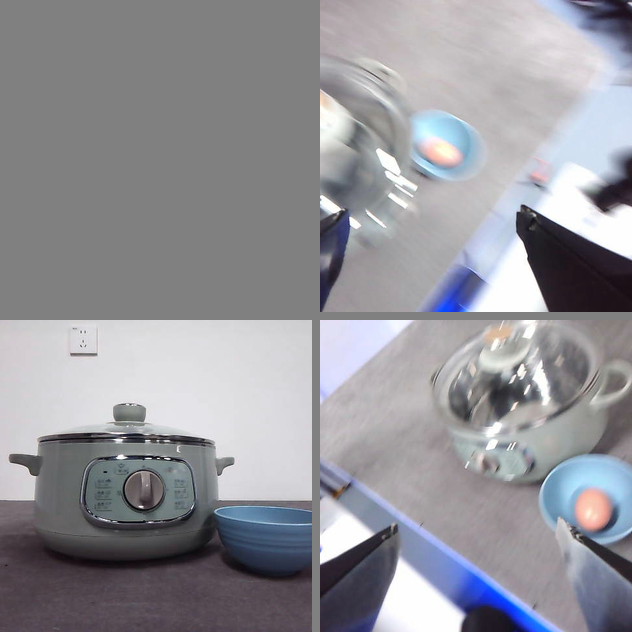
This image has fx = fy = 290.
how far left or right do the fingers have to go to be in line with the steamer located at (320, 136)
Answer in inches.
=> 5 left
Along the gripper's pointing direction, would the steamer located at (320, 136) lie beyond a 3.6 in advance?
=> Yes.
